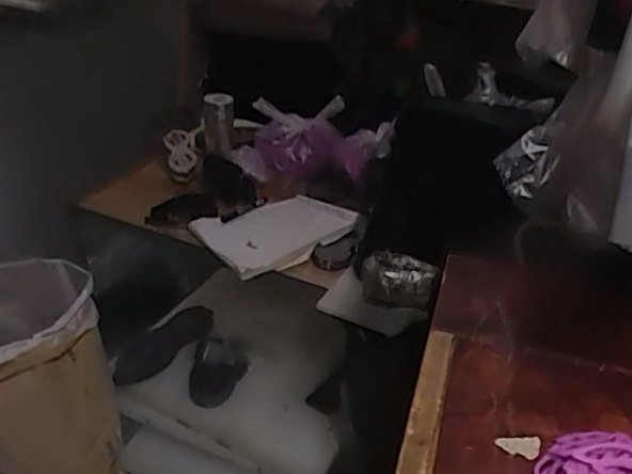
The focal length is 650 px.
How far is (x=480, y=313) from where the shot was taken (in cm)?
85.9

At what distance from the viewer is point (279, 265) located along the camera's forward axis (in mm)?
1278

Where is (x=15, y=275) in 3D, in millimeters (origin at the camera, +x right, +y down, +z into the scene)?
(-657, 85, 1428)

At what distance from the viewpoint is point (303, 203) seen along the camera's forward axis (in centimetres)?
148.4

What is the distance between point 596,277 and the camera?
106.4 centimetres

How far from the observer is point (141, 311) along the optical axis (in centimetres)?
205.6

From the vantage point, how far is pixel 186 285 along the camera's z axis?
1988mm

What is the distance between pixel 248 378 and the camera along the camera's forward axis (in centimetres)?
157.4

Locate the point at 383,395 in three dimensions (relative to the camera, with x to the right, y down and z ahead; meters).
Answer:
(0.132, 0.308, 1.267)

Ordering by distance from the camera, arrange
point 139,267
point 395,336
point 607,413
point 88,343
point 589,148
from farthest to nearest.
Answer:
1. point 139,267
2. point 88,343
3. point 395,336
4. point 589,148
5. point 607,413

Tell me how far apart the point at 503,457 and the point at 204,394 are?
1021mm

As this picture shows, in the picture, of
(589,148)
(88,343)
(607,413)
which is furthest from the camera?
(88,343)

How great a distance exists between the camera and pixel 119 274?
81.92 inches

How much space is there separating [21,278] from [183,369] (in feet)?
1.406

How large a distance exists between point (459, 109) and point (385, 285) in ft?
1.186

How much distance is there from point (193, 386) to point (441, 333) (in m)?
0.936

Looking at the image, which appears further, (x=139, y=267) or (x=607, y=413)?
(x=139, y=267)

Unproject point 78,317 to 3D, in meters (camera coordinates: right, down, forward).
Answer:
(-0.490, 0.166, 1.348)

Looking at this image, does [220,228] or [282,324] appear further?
[282,324]

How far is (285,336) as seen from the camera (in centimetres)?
164.3

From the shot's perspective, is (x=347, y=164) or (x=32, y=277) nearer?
(x=32, y=277)

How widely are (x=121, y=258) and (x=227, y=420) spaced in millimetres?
790

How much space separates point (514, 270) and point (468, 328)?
0.380 metres
